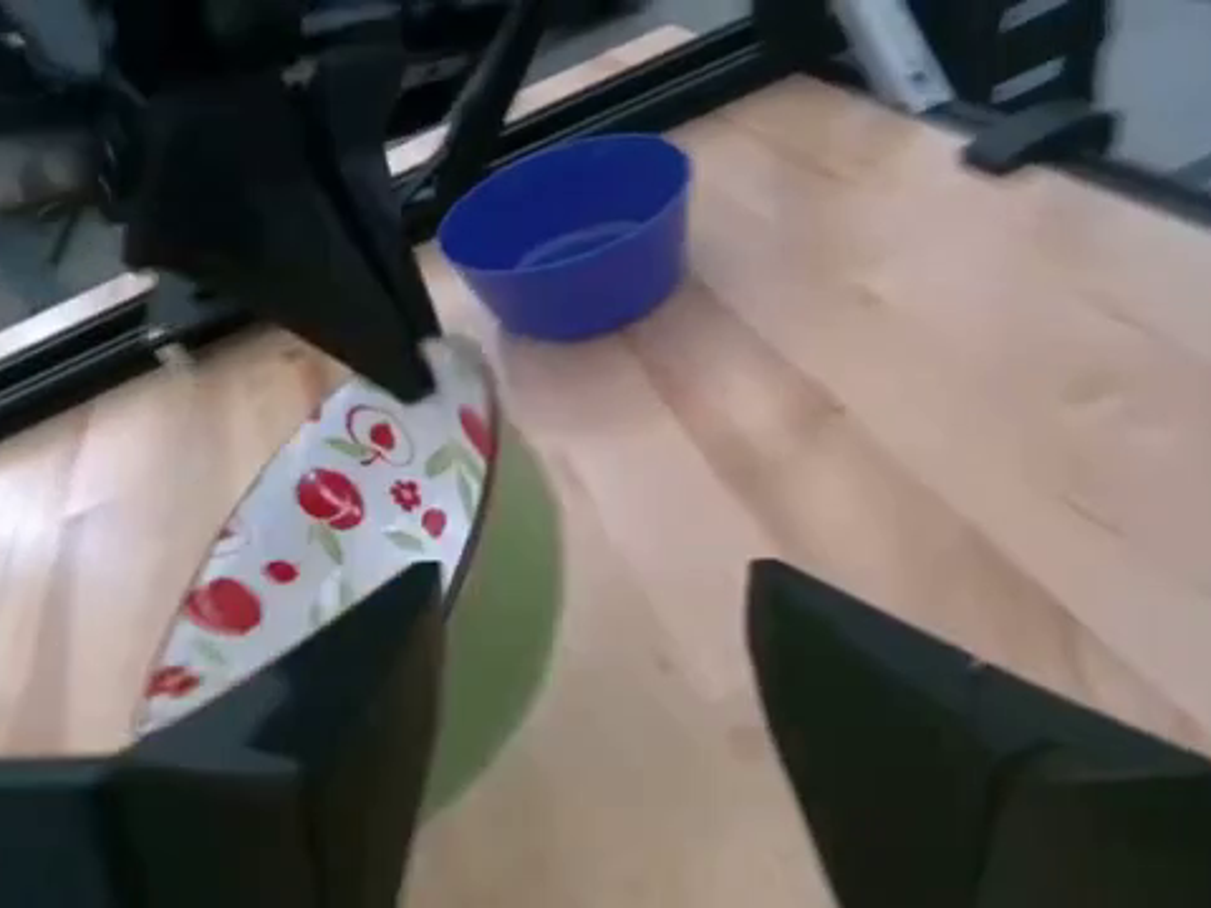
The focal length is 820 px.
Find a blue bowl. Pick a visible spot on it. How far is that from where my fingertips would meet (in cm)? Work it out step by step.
Where the fingertips would meet: pixel (604, 605), depth ≈ 11.0 cm
Blue bowl: pixel (563, 230), depth ≈ 42.0 cm
Ahead = object depth − fingertip depth = 42.0 − 11.0 = 31.0 cm
Right of the fingertips ≈ 0.8 cm
Down from the fingertips ≈ -13.8 cm
Straight-line distance = √(ahead² + right² + down²) = √(31.0² + 0.8² + (-13.8)²) = 33.9 cm
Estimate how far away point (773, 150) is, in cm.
43.7
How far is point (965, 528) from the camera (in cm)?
23.5
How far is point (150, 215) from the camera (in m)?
0.18
